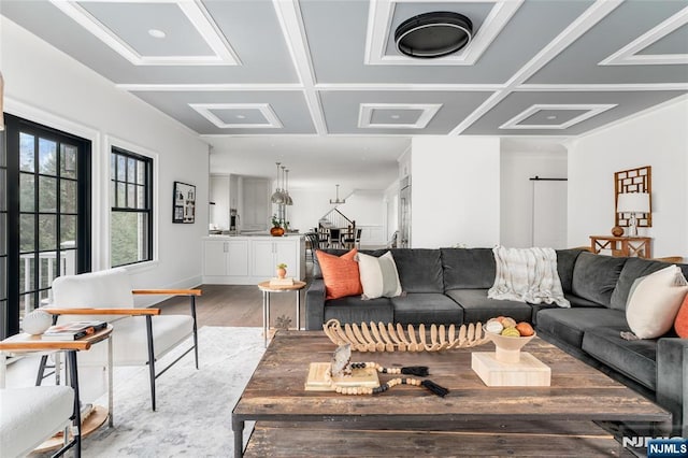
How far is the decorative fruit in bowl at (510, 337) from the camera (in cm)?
146.0
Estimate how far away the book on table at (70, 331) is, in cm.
165.2
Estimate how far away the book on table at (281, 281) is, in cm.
324.6
